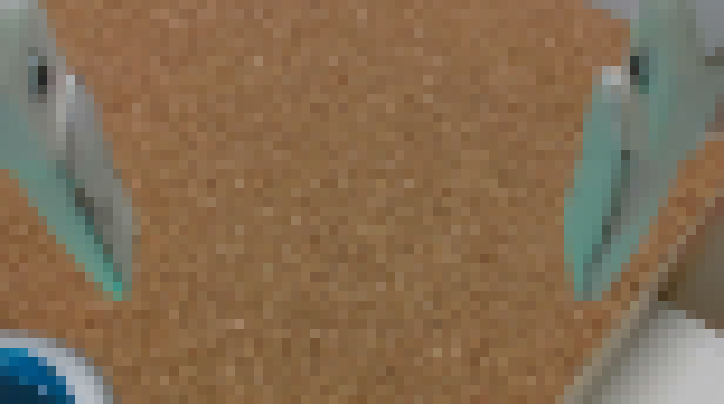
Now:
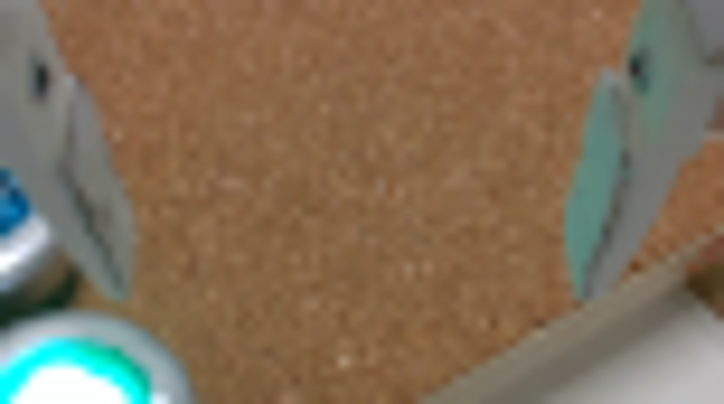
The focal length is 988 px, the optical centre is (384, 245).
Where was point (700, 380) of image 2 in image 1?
[693, 373]
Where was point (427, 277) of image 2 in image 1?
[456, 356]
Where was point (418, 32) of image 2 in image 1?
[349, 125]
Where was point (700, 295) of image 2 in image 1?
[661, 294]
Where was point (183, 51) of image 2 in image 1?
[135, 207]
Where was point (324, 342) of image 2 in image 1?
out of view
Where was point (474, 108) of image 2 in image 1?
[430, 181]
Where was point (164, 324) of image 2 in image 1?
out of view
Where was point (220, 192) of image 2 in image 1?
[230, 335]
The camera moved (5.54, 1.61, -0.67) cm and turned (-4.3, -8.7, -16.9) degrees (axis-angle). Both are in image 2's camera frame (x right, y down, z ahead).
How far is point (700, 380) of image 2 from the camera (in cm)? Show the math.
In image 1: (693, 373)
Lens distortion: small
Corrected for the turn = (693, 373) rotated by (4.3, 8.7, 16.9) degrees = (817, 415)
Parallax in x = 817 − 700 = 117 px
Pixels from centre = 817 − 384 = 433 px
Depth = (focal length × move right − pixels from centre × move ahead) / parallax = (988 × 5.54 − 433 × (-0.67)) / 117 = (5473.52 − (-290.11)) / 117 = 5763.63 / 117 = 49.3 cm
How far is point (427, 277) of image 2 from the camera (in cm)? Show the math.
In image 1: (456, 356)
Lens distortion: small
Corrected for the turn = (456, 356) rotated by (4.3, 8.7, 16.9) degrees = (581, 322)
Parallax in x = 581 − 427 = 154 px
Pixels from centre = 581 − 384 = 197 px
Depth = (focal length × move right − pixels from centre × move ahead) / parallax = (988 × 5.54 − 197 × (-0.67)) / 154 = (5473.52 − (-131.99)) / 154 = 5605.51 / 154 = 36.4 cm
